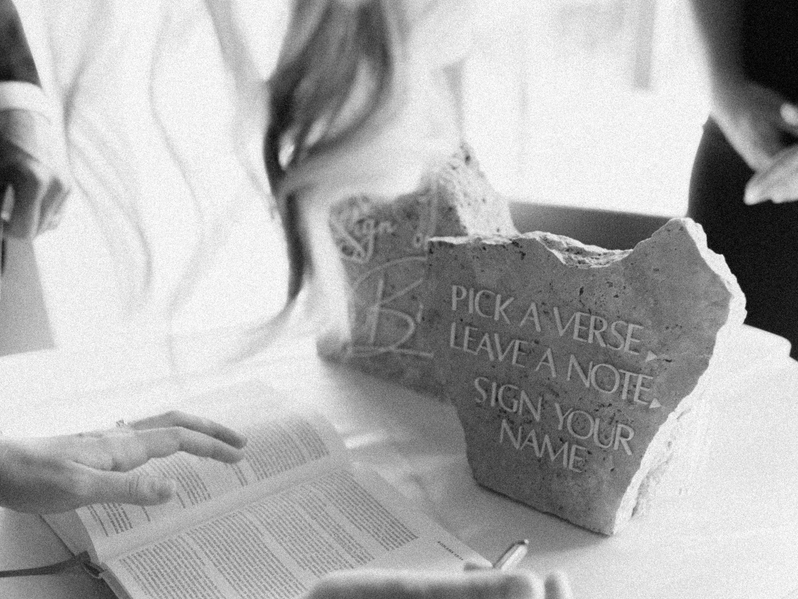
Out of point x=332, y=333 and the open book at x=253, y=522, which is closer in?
the open book at x=253, y=522

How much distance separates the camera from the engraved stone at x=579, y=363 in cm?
~69 cm

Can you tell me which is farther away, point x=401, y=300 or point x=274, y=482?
point x=401, y=300

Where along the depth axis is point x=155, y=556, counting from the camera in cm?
~67 cm

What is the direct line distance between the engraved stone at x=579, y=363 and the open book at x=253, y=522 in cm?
~23 cm

